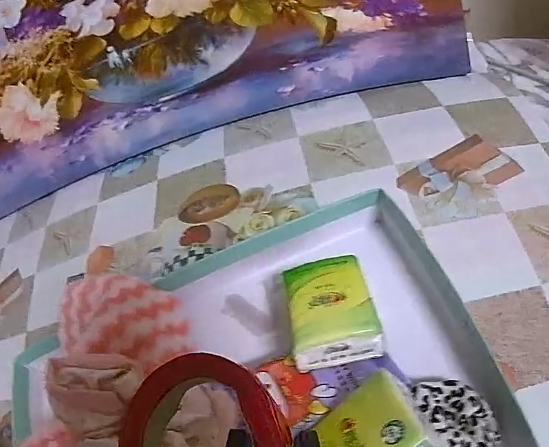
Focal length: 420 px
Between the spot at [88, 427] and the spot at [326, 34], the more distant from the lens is the spot at [326, 34].
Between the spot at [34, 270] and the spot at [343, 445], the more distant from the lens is the spot at [34, 270].
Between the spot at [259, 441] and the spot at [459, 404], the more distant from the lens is the spot at [459, 404].
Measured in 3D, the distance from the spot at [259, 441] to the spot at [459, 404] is 12.7 cm.
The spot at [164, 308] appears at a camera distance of 24.7 cm.
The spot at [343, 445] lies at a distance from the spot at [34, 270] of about 33.7 cm.
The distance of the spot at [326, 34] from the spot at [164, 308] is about 28.2 cm.
